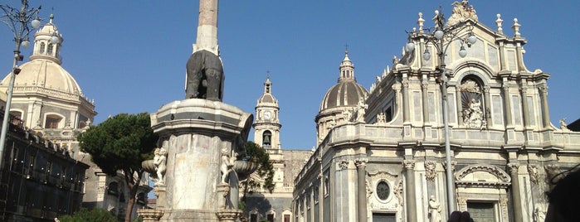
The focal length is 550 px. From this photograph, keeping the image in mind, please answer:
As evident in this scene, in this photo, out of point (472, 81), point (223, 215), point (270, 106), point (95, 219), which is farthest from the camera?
point (270, 106)

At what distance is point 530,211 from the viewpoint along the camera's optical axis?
3403cm

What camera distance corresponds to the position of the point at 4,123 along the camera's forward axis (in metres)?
16.6

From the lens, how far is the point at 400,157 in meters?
34.9

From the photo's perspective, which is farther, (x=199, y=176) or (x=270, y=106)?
(x=270, y=106)

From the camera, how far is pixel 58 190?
43.1 m

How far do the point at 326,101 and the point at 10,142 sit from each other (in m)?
49.2

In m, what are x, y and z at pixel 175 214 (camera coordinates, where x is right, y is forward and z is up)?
(-2.64, 12.66, -2.40)

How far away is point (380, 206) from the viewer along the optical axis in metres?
34.2

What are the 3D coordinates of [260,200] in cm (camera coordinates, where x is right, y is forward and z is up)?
(-345, 6525, -1060)

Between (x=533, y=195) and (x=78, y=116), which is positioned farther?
(x=78, y=116)

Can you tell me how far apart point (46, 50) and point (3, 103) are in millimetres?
18879

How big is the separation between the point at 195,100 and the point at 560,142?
2980 centimetres

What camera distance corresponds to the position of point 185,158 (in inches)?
514

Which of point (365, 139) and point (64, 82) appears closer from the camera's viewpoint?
point (365, 139)

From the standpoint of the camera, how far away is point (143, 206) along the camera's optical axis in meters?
59.4

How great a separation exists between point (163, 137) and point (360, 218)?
21.5 metres

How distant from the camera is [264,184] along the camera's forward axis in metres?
61.7

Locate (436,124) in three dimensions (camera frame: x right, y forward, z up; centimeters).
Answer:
(945, 3531, -88)

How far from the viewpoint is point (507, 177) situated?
34.8 metres

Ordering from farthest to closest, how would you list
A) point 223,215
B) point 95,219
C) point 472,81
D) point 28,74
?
1. point 28,74
2. point 472,81
3. point 95,219
4. point 223,215

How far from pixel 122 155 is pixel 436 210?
67.2 feet

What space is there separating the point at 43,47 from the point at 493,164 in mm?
49986
